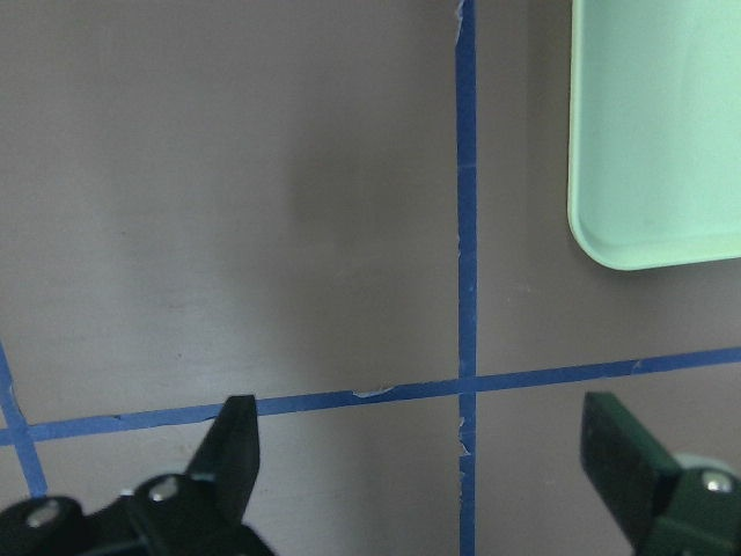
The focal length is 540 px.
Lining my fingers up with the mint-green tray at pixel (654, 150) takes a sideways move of 4.9 inches to the right.
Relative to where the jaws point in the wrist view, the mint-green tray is 3.0 inches up.
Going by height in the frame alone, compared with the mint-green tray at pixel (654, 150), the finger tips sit lower.
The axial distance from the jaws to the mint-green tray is 5.3 inches.
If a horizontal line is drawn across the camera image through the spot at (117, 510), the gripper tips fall above it.
